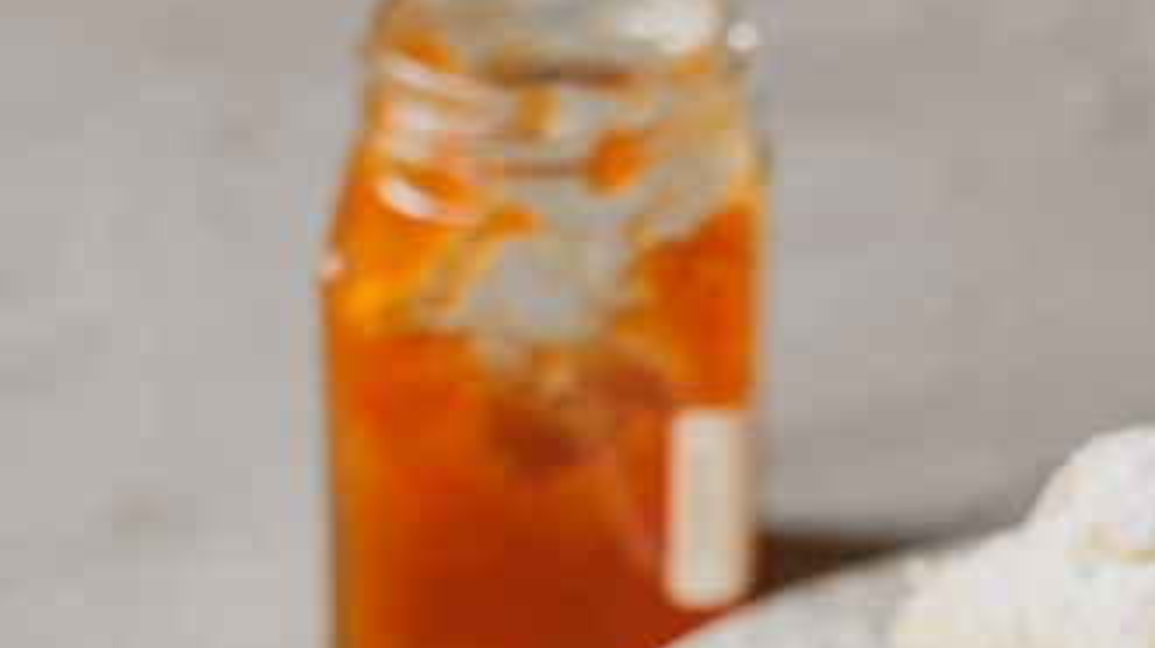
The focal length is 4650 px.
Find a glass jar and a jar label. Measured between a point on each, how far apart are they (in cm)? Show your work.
Glass jar: pixel (540, 327), depth ~ 69.1 cm
Jar label: pixel (708, 509), depth ~ 71.0 cm
Difference across the image ~ 3.6 cm
Depth difference = 71.0 - 69.1 = 1.9 cm
Straight-line distance = sqrt(difference across the image**2 + depth difference**2) = sqrt(3.6**2 + 1.9**2) = 4.1 cm
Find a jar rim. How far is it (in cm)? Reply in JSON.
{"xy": [554, 43], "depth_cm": 72.5}
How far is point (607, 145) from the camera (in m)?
0.685
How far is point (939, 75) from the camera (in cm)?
89.4
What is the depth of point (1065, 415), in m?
0.798
